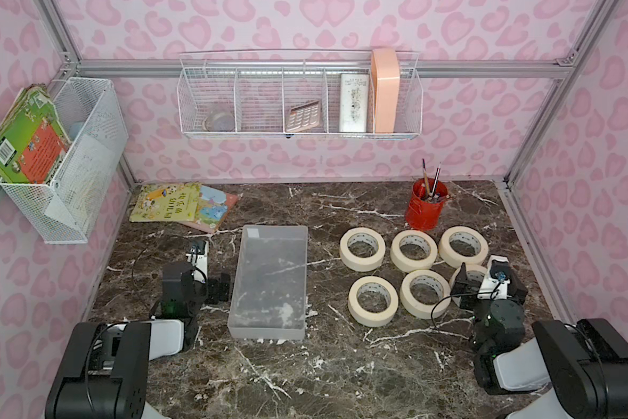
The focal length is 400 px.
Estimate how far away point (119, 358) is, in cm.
47.9
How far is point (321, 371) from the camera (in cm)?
87.0
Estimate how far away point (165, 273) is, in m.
0.74
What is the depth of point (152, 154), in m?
1.20
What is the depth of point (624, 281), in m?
0.86
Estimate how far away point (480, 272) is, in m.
0.99
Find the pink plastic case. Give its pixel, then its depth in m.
(384, 63), 0.833 m
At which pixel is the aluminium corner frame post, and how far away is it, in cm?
(507, 185), 125.0 cm
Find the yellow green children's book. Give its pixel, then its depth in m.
(180, 202), 1.180 m
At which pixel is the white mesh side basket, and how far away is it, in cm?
(67, 209), 73.8 cm
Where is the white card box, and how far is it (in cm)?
(354, 88), 93.8 cm
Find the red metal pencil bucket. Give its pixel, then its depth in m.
(424, 212), 1.056 m
